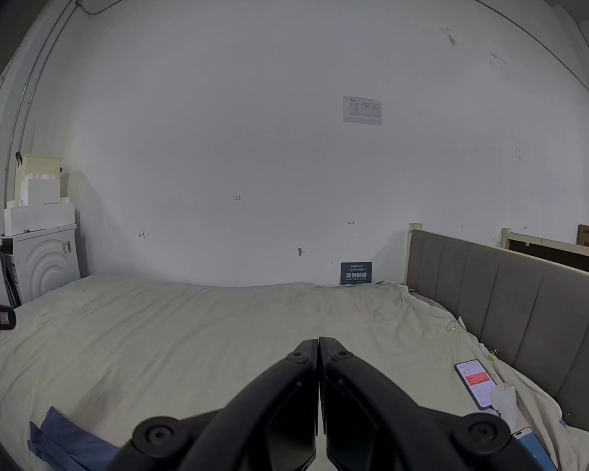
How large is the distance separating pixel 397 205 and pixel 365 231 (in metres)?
0.23

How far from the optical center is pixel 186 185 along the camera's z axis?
1.18 meters

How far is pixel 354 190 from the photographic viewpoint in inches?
45.46

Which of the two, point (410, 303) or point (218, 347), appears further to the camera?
point (410, 303)

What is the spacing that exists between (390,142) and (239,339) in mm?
1181

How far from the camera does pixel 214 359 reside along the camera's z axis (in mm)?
543

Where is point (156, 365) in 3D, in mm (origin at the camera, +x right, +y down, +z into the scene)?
(-384, 340, 481)

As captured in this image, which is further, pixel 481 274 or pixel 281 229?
pixel 281 229

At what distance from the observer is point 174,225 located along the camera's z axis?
3.967 ft

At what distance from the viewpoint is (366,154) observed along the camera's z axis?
1.13 metres

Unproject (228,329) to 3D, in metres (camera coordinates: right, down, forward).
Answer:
(-0.229, 0.311, 0.707)

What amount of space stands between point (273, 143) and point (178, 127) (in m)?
0.59

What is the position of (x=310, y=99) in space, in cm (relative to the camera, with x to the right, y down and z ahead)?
(6.9, -74.4, 110.0)

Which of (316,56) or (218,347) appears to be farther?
(316,56)

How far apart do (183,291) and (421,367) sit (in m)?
1.07

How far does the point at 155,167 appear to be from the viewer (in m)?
1.17

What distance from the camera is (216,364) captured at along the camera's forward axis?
0.52 meters

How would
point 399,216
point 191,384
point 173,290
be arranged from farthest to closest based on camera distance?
point 399,216 → point 173,290 → point 191,384

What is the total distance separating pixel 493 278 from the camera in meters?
0.46

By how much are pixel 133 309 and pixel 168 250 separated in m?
0.50

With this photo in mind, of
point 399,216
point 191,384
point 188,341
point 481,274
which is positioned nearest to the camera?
point 191,384

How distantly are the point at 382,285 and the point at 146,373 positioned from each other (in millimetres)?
1067

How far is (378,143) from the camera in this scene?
3.667ft
